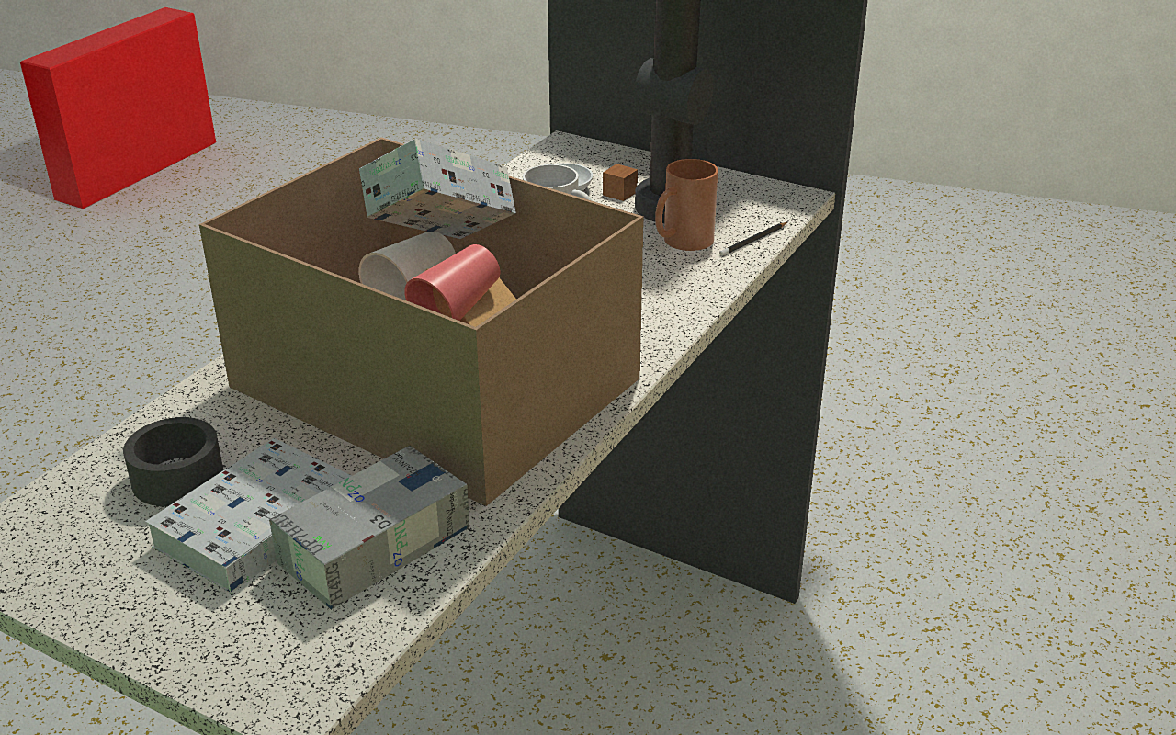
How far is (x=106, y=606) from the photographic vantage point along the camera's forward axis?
125.5cm

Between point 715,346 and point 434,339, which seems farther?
point 715,346

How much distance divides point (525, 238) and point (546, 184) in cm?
35.3

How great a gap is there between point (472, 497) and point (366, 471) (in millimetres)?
121

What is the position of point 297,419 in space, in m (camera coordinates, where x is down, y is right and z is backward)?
(0.061, -0.340, -1.517)

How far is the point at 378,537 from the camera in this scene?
1.256 meters

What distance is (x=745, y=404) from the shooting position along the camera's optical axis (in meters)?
2.319

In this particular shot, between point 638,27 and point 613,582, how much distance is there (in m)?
1.080

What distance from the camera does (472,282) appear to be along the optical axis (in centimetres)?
140.4

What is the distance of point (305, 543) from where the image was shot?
124.4 cm

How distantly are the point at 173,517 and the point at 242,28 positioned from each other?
3.588 m

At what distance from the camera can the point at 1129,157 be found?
3.848 m

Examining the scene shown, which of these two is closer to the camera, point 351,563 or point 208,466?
point 351,563

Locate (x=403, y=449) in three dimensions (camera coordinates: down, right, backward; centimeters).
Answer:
(8.7, -19.5, -136.9)

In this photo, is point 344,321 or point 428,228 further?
point 428,228

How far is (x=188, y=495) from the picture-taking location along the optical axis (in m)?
1.344

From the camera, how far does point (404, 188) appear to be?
4.661 ft
